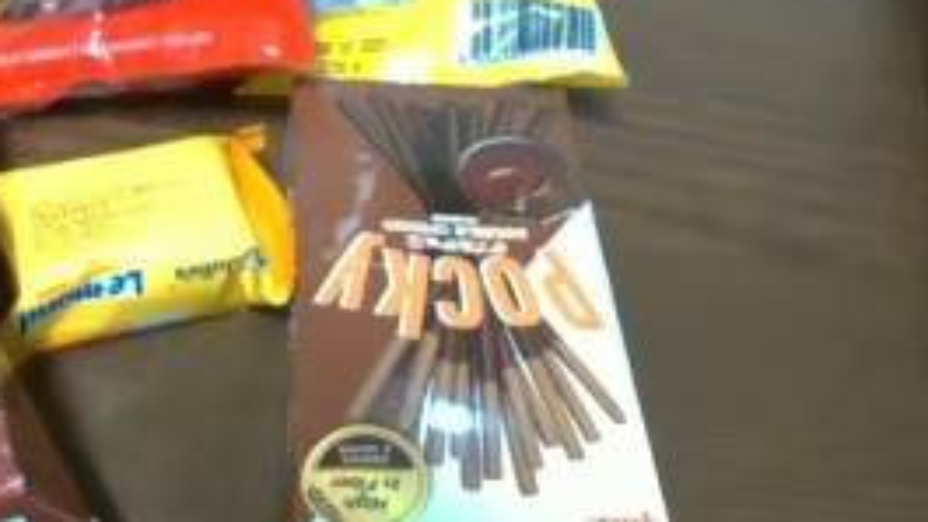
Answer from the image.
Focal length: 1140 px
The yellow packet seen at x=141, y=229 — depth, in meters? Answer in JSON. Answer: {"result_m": 0.266}
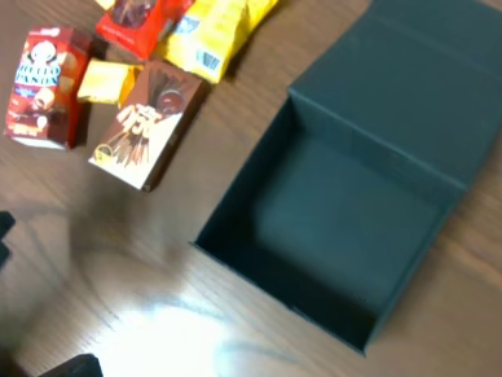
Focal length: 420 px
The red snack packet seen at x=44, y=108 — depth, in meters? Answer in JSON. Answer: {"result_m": 0.486}
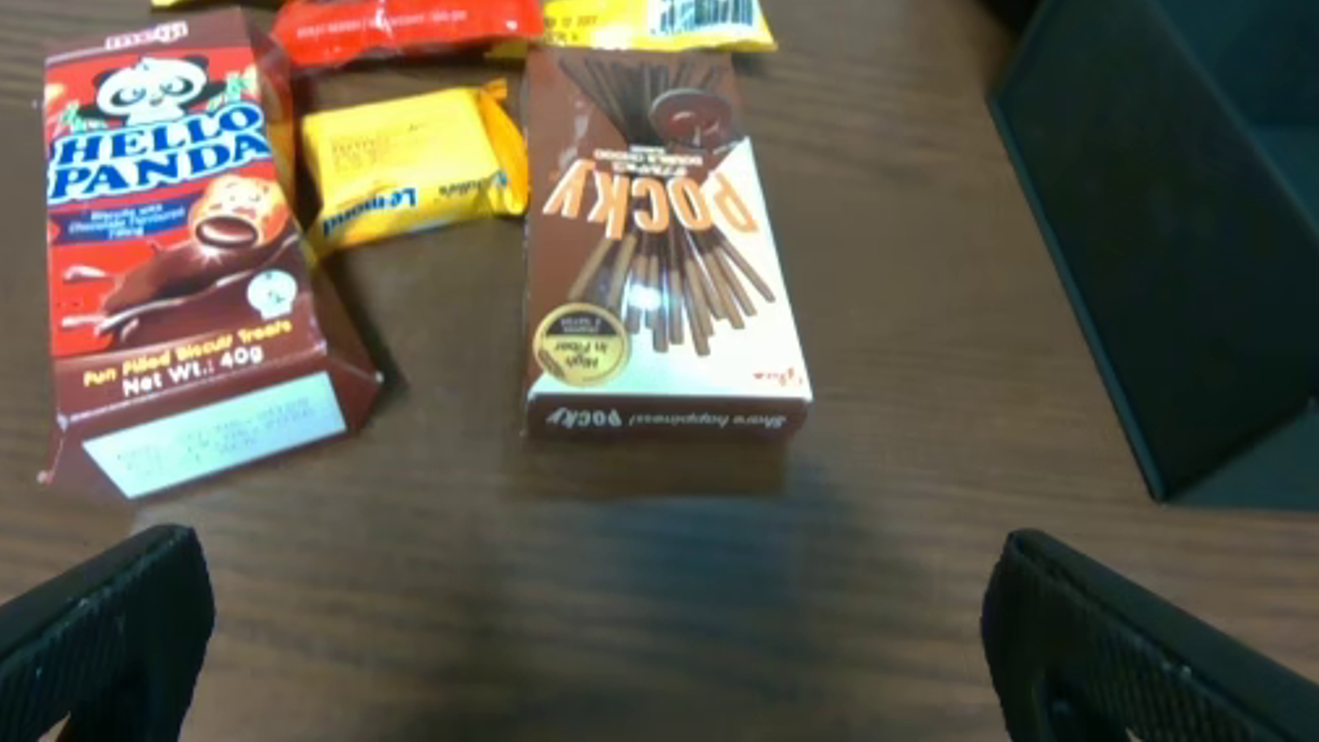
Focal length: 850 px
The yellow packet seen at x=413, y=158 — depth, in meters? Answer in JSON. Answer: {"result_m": 0.264}
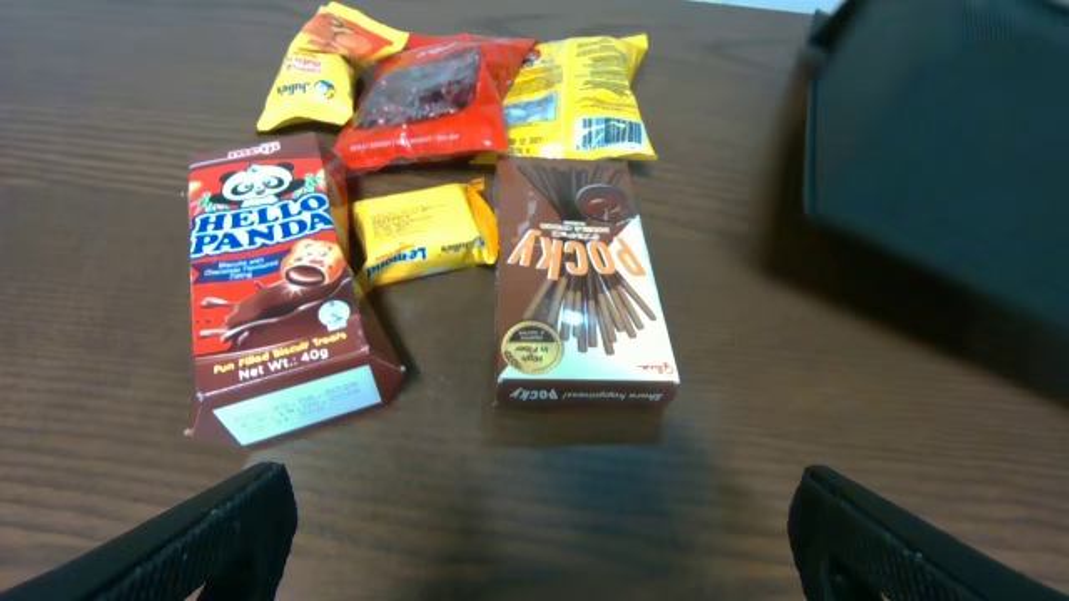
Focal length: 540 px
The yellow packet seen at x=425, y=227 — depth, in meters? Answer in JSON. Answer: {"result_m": 0.266}
